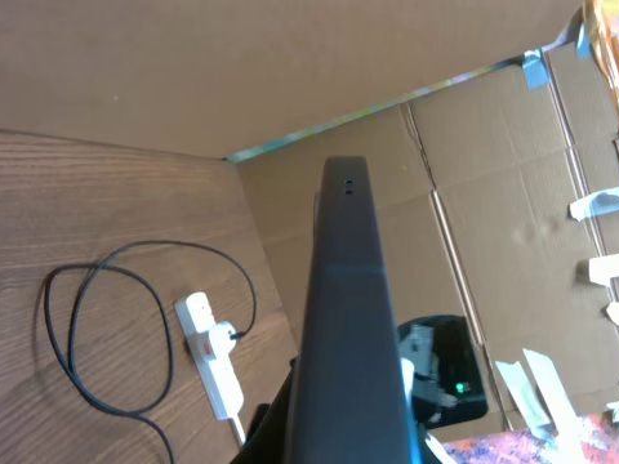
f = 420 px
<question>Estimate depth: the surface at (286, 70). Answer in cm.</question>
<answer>Maybe 58.1 centimeters.</answer>
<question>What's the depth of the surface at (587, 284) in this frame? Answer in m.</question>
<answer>Roughly 0.873 meters from the viewpoint.</answer>
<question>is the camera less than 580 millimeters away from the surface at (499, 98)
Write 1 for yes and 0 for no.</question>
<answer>0</answer>
